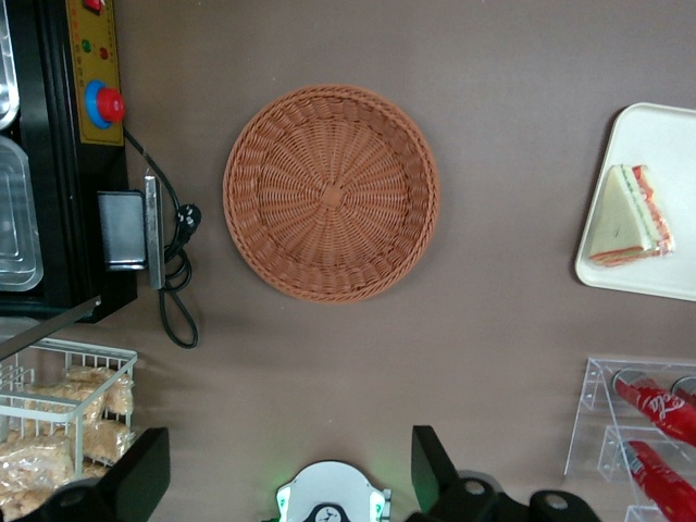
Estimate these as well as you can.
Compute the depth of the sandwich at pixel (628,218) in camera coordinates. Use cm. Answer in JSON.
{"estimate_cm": 55.5}
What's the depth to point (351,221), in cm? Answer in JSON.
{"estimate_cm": 61.4}
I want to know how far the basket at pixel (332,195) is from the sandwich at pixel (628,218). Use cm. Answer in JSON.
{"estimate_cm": 39.9}
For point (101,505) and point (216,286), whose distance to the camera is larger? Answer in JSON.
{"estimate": "point (216,286)"}
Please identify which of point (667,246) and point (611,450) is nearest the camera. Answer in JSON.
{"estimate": "point (667,246)"}
